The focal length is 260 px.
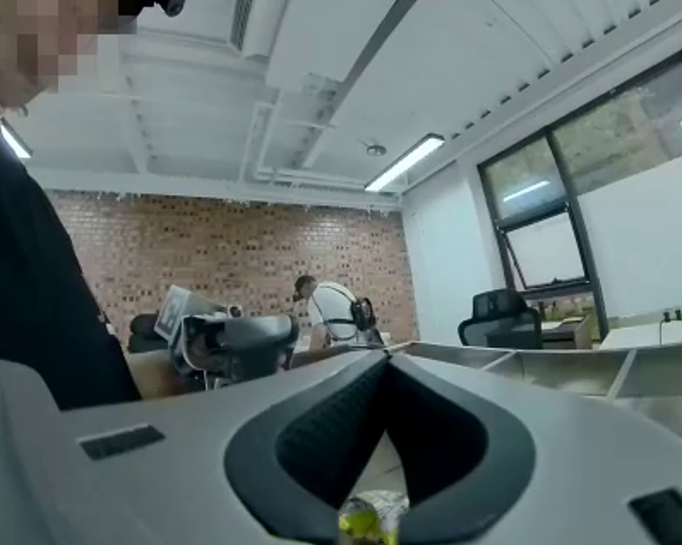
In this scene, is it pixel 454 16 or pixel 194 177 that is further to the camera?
pixel 194 177

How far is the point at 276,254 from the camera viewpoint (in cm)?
305.6

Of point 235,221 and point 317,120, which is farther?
point 235,221

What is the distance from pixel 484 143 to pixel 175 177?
3545mm

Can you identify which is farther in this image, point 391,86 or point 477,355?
point 391,86

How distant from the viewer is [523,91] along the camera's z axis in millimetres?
1555

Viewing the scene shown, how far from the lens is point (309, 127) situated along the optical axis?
218.6 centimetres

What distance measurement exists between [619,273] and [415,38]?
246.6cm

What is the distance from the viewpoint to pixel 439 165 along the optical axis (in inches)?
102.83

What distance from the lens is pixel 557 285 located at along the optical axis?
6.201ft

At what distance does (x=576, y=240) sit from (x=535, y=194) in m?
0.613

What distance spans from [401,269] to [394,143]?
168.1cm

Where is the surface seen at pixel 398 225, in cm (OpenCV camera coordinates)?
(80.1, -65.7, 353.6)

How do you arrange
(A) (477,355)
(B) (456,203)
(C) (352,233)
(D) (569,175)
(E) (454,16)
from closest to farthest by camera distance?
(A) (477,355) → (E) (454,16) → (D) (569,175) → (B) (456,203) → (C) (352,233)

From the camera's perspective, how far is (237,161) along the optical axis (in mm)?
2682

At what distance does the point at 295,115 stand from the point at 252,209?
53.43 inches

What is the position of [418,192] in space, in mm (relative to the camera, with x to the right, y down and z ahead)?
(997, -1026, 3127)

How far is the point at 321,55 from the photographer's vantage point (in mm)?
1229

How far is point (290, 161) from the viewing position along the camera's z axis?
2744 millimetres

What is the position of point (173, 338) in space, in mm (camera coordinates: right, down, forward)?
(-229, 95, 341)

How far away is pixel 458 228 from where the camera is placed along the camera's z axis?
8.612 ft

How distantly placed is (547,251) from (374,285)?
204.0cm

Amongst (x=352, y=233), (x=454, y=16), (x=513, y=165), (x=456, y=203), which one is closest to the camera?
(x=454, y=16)
